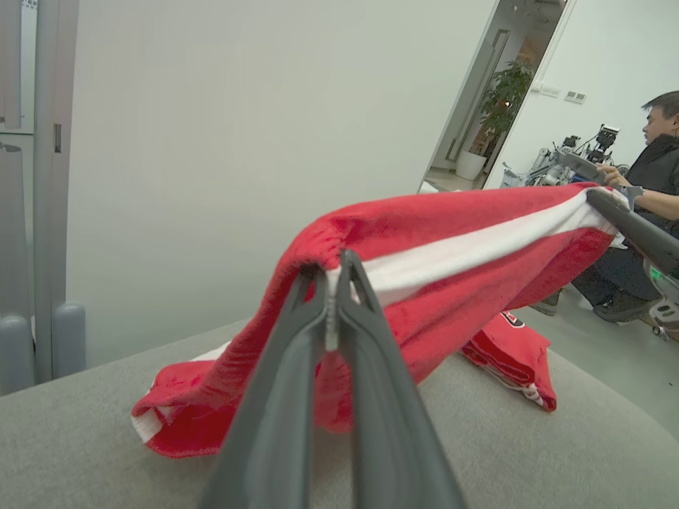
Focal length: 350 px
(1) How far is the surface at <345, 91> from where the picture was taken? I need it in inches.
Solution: I'd say 26.4 in.
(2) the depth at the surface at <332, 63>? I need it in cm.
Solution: 61.7 cm from the camera.
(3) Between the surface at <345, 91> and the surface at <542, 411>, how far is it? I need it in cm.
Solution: Approximately 61.7 cm.
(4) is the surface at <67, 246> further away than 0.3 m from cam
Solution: Yes
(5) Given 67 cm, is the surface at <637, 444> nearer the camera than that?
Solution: Yes
